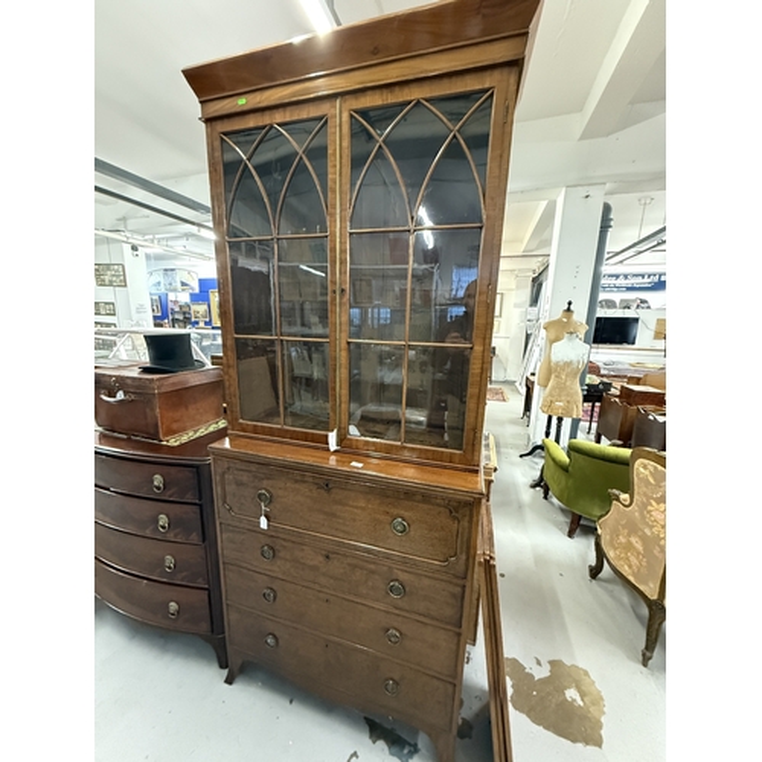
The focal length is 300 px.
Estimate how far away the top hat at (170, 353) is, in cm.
138.1
